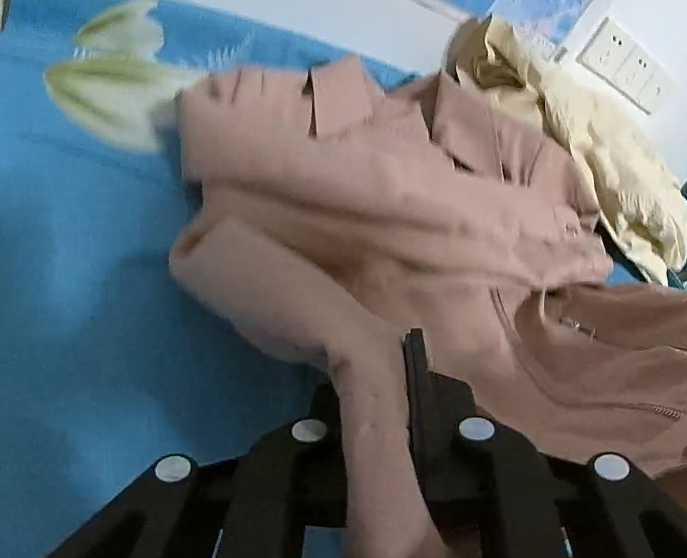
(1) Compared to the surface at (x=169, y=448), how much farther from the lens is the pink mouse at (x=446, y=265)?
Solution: I can't answer that: there isn't a pink mouse in the photo.
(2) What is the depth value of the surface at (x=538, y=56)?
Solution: Maybe 44.6 cm.
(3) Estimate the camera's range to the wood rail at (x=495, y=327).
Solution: No wood rail in view, so I can't say.
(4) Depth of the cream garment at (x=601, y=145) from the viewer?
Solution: That's 45.6 cm.
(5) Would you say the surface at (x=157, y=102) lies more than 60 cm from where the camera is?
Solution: No
